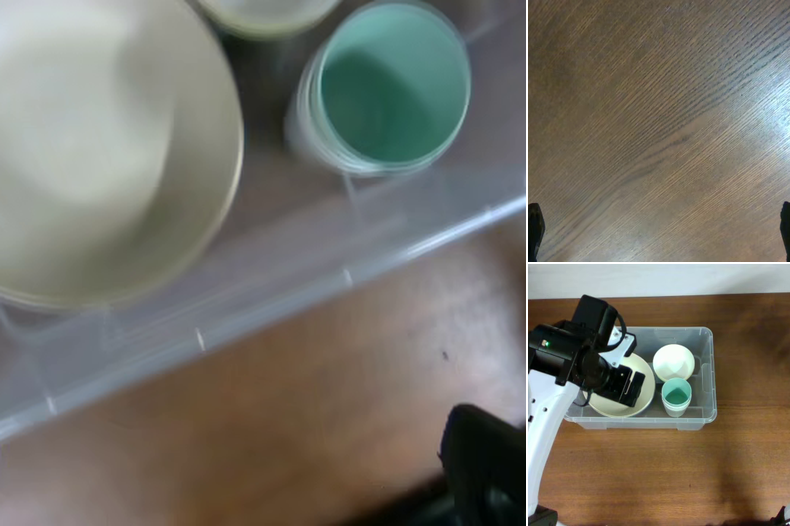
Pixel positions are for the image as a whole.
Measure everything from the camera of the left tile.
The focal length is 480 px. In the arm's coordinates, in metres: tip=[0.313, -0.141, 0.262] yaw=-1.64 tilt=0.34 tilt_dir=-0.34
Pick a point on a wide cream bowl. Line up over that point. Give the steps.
Wide cream bowl: at (53, 146)
Where the gripper would land: (188, 263)
Gap right in the picture ~ -0.090 m
Gap up in the picture ~ 0.082 m
Picture right, in the arm's axes = (cos(yaw), sin(yaw)) = (cos(-1.64), sin(-1.64)) = (-0.069, -0.998)
Picture up, in the arm's axes = (-sin(yaw), cos(yaw)) = (0.998, -0.069)
Move = gap right * picture right + gap up * picture up = -0.090 * (-0.069, -0.998) + 0.082 * (0.998, -0.069) = (0.088, 0.084) m
Goal = tip + move = (0.313, -0.141) + (0.088, 0.084) = (0.401, -0.057) m
Length of the move = sqrt(0.088**2 + 0.084**2) = 0.122 m
Lined up before moving (within 0.02 m)? 0.122 >= 0.02, so no
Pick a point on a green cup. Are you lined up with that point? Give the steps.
Green cup: at (393, 85)
Where the gripper would land: (188, 263)
Gap right in the picture ~ 0.124 m
Gap up in the picture ~ 0.119 m
Picture right, in the arm's axes = (cos(yaw), sin(yaw)) = (cos(-1.64), sin(-1.64)) = (-0.069, -0.998)
Picture up, in the arm's axes = (-sin(yaw), cos(yaw)) = (0.998, -0.069)
Move = gap right * picture right + gap up * picture up = 0.124 * (-0.069, -0.998) + 0.119 * (0.998, -0.069) = (0.110, -0.132) m
Goal = tip + move = (0.313, -0.141) + (0.110, -0.132) = (0.423, -0.273) m
Length of the move = sqrt(0.110**2 + (-0.132)**2) = 0.172 m
Lined up (within 0.02 m)? 0.172 >= 0.02, so no
